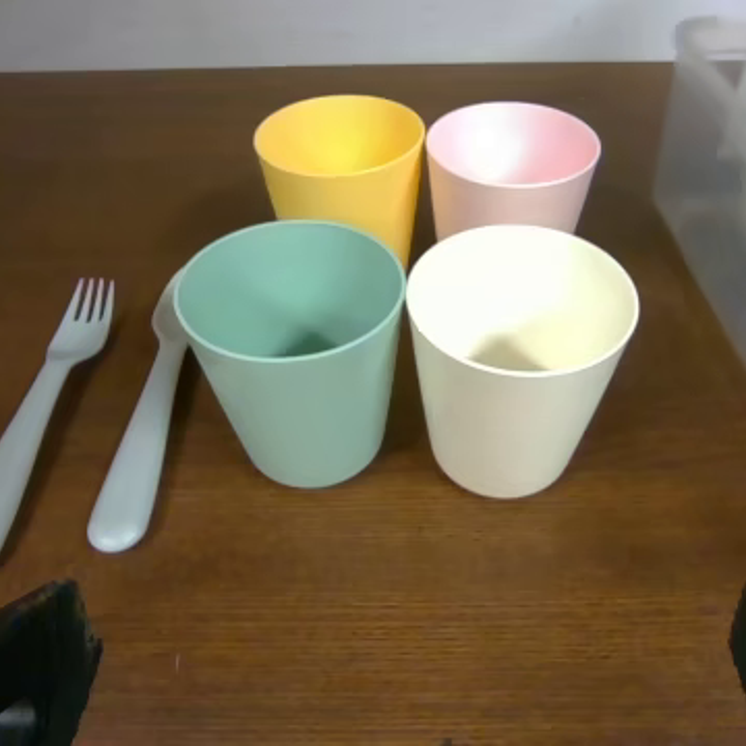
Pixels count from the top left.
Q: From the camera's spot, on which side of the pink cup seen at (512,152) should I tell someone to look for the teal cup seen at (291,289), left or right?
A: Left.
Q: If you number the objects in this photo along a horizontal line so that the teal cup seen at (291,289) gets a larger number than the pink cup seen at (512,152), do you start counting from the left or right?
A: Right.
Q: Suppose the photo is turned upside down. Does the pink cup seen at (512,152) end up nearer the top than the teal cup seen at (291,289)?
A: No.
